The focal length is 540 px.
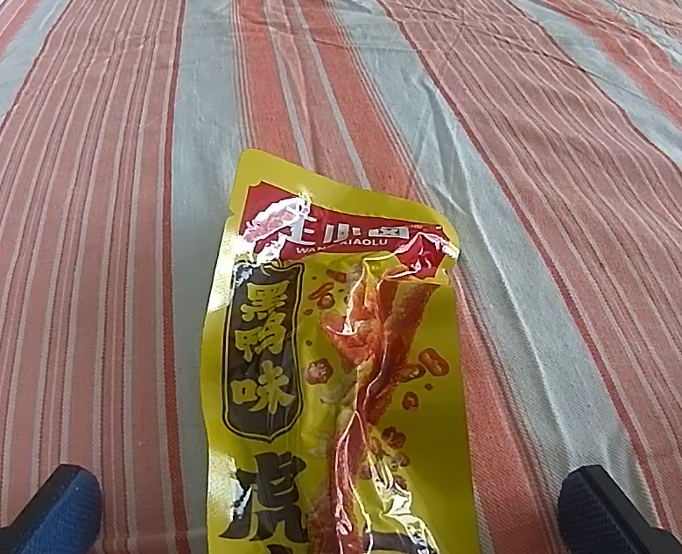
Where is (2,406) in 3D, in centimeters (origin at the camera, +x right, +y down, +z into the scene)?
(-8.7, 3.2, 11.6)

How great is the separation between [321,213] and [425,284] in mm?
35

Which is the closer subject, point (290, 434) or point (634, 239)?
point (290, 434)

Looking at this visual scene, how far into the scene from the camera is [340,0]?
270 mm

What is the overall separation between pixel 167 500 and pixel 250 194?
0.08m

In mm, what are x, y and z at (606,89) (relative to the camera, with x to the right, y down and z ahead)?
(125, -90, 222)

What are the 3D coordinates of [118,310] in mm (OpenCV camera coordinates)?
(-60, 8, 136)

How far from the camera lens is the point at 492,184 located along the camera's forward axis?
172 mm

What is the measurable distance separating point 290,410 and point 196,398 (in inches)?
1.11

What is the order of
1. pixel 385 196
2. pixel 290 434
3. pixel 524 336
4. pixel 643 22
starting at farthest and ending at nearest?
pixel 643 22
pixel 385 196
pixel 524 336
pixel 290 434

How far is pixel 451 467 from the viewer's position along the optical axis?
107 millimetres

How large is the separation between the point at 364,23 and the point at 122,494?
23.7 centimetres

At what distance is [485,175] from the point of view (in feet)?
0.57

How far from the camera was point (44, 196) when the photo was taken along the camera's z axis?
0.548ft

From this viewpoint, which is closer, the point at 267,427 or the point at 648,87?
the point at 267,427

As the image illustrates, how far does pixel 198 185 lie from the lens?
16.9cm

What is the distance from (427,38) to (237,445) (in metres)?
0.21

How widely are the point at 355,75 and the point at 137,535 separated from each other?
0.613ft

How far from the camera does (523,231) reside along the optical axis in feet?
0.52

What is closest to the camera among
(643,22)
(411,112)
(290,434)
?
(290,434)

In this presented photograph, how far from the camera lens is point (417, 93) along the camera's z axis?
8.15 inches

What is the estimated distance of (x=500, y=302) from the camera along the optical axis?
141mm

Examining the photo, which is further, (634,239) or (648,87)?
(648,87)
